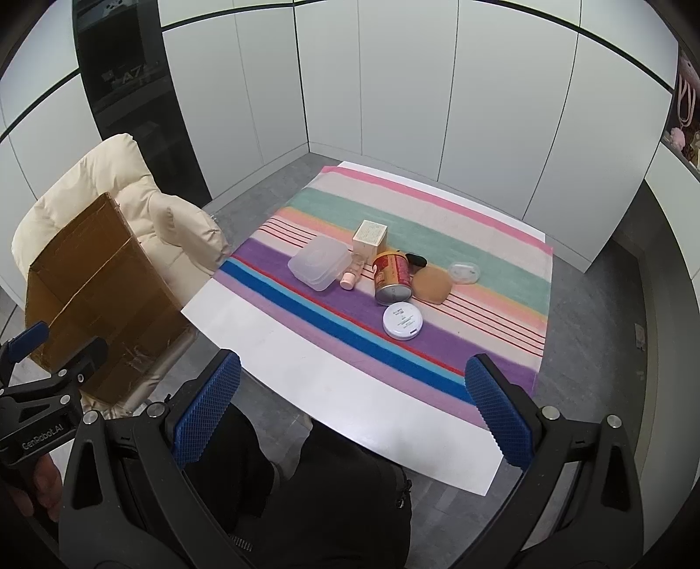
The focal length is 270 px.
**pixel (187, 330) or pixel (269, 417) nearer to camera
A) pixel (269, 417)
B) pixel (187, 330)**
B

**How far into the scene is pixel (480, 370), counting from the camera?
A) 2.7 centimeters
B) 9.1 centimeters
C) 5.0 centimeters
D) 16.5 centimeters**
B

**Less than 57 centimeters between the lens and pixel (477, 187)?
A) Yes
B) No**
B

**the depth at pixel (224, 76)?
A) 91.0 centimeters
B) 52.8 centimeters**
A

